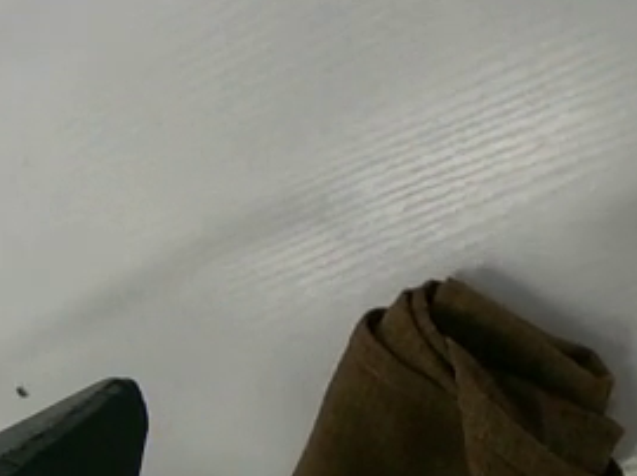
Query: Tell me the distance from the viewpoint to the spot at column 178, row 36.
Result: It's 30.8 centimeters away.
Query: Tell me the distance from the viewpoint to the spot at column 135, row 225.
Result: It's 33.0 centimeters away.
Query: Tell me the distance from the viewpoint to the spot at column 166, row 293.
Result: It's 32.9 centimeters away.
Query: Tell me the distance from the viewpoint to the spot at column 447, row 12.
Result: It's 26.3 centimeters away.
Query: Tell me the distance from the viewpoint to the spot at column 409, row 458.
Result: It's 27.6 centimeters away.
